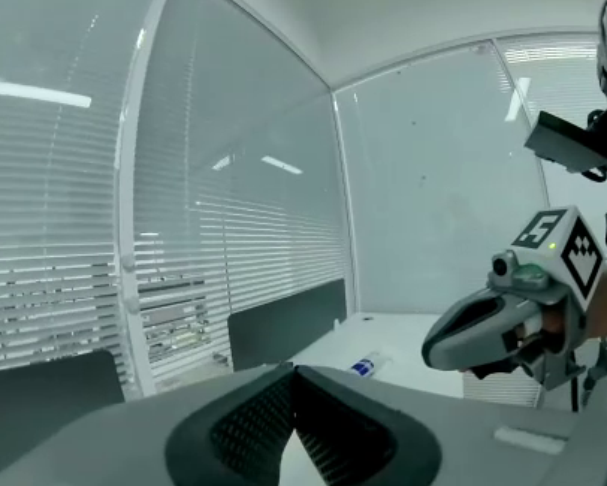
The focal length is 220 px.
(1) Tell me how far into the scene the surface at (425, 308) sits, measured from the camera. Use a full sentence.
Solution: The surface at (425, 308) appears at a camera distance of 1.19 m.
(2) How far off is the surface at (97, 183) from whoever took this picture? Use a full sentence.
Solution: The distance from the camera to the surface at (97, 183) is 0.38 m.
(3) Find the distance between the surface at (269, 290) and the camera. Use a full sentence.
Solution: Along the camera's viewing axis, the surface at (269, 290) is 0.80 m out.
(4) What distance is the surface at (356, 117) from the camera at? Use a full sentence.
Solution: The z-distance from the camera to the surface at (356, 117) is 1.42 m.
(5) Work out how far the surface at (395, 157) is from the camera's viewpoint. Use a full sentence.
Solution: By my estimate, the surface at (395, 157) is 1.29 m from the camera.
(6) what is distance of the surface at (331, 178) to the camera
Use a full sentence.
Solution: By my estimate, the surface at (331, 178) is 1.34 m from the camera.
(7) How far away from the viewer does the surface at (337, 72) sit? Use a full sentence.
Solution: In camera coordinates, the surface at (337, 72) has a depth of 1.47 m.
